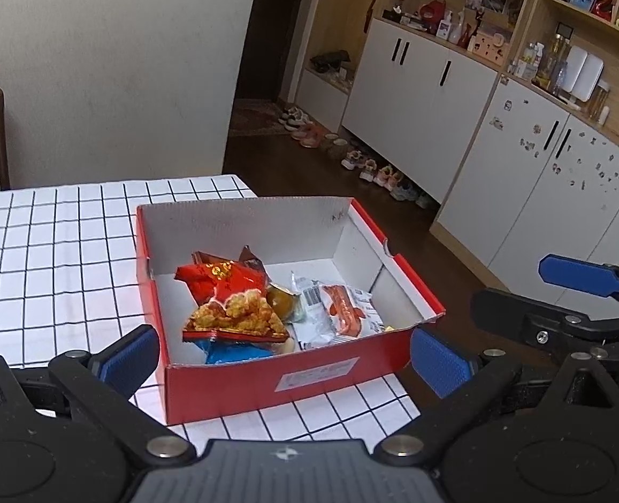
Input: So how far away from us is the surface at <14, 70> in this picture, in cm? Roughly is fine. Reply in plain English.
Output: The depth at the surface at <14, 70> is 84 centimeters.
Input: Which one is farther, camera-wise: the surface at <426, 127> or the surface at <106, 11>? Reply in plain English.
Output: Measured from the camera, the farther of the surface at <426, 127> and the surface at <106, 11> is the surface at <426, 127>.
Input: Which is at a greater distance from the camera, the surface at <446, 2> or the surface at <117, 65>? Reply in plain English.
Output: When the surface at <446, 2> and the surface at <117, 65> are compared by camera distance, the farther is the surface at <446, 2>.
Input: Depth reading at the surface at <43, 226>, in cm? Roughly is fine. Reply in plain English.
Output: In camera coordinates, the surface at <43, 226> has a depth of 48 centimeters.
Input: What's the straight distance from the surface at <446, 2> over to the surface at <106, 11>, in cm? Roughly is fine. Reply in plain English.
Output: The actual distance between the surface at <446, 2> and the surface at <106, 11> is close to 210 centimeters.
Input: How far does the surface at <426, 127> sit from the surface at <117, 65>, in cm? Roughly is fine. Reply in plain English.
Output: The straight-line distance between the surface at <117, 65> and the surface at <426, 127> is 163 centimeters.
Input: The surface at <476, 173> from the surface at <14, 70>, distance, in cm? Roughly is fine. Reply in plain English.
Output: The straight-line distance between the surface at <476, 173> and the surface at <14, 70> is 199 centimeters.
